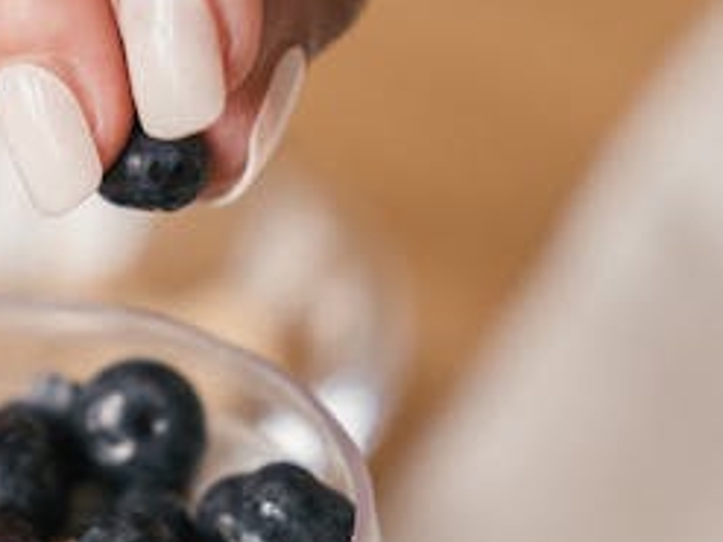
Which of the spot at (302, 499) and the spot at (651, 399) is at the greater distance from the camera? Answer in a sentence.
The spot at (651, 399) is the more distant one.

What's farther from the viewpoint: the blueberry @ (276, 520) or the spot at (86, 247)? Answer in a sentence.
It would be the spot at (86, 247).

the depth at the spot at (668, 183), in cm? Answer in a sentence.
The spot at (668, 183) sits about 60.4 centimeters away.

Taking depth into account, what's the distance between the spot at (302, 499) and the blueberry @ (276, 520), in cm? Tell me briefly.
~0.3 centimeters

